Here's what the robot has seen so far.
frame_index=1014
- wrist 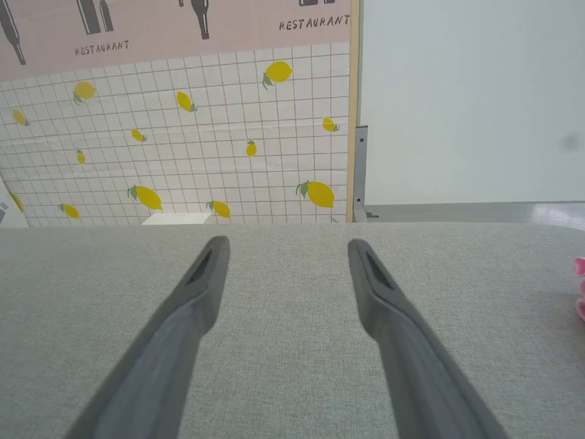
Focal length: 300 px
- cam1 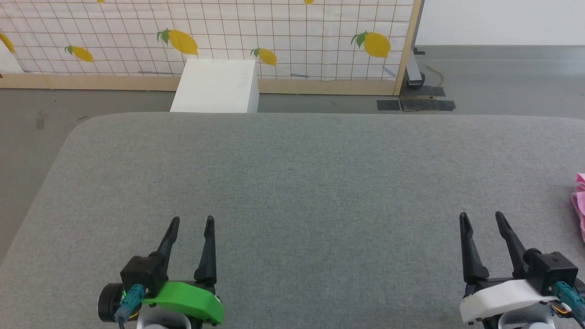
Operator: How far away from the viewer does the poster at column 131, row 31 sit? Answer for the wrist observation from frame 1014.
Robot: 0.783 meters
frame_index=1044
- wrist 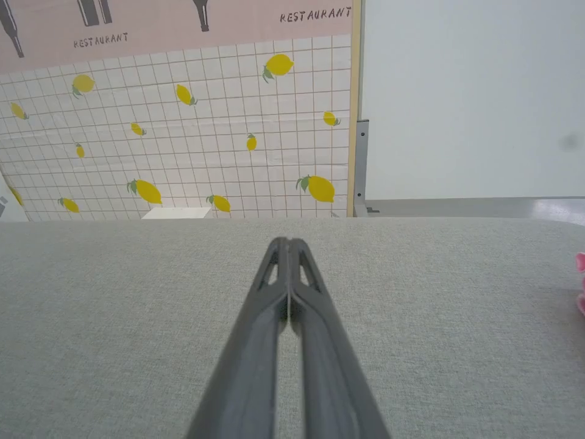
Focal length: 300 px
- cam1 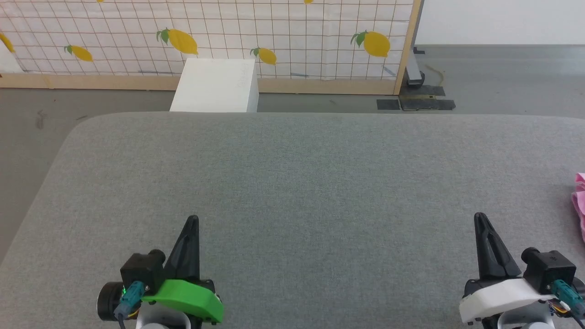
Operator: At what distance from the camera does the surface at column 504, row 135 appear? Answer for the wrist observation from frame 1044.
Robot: 0.972 meters
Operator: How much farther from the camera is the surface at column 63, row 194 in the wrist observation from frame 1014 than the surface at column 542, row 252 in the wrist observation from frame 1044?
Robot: 0.713 meters
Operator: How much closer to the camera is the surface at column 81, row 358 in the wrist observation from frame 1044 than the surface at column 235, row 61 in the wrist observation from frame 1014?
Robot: 0.563 meters
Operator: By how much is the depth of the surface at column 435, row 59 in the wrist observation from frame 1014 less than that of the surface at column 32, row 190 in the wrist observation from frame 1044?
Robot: 0.168 meters
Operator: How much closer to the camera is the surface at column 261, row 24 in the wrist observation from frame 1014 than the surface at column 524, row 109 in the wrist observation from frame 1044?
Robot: 0.179 meters
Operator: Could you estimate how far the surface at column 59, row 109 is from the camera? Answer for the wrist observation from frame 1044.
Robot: 0.904 meters
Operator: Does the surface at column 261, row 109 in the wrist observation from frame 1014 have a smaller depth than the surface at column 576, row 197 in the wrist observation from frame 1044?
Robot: Yes
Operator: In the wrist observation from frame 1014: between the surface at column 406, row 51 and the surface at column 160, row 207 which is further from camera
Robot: The surface at column 160, row 207
